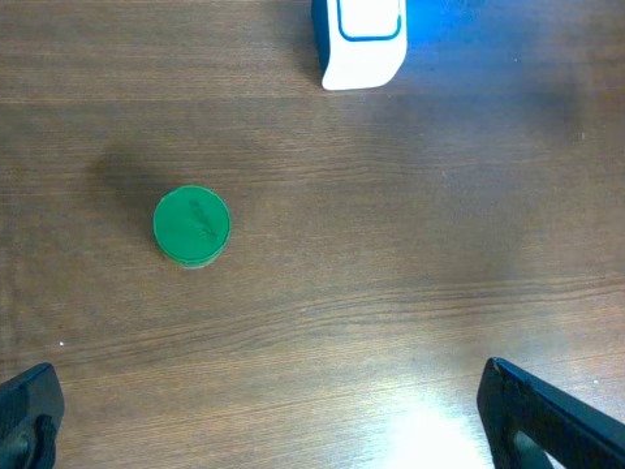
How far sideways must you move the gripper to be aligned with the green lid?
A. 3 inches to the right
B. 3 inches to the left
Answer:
B. 3 inches to the left
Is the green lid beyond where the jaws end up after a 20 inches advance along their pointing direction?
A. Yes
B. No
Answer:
B. No
